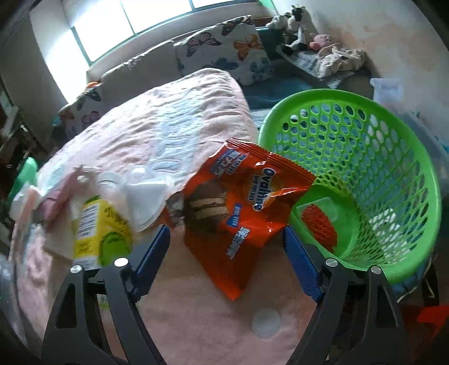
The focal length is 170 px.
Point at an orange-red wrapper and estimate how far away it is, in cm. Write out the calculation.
Pixel: (240, 198)
Edge pixels: (199, 261), (270, 152)
Apparent size = sqrt((270 - 199)^2 + (261 - 152)^2) = 130 px
Actual size ≈ 10.3 cm
Depth = focal length * actual size / apparent size = 170 * 10.3 / 130 = 13.5 cm
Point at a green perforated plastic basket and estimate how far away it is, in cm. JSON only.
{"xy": [368, 142], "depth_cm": 22.7}
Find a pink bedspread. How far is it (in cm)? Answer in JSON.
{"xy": [194, 324], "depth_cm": 9.8}
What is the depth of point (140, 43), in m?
1.199
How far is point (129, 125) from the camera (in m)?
0.329
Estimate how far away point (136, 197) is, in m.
0.151
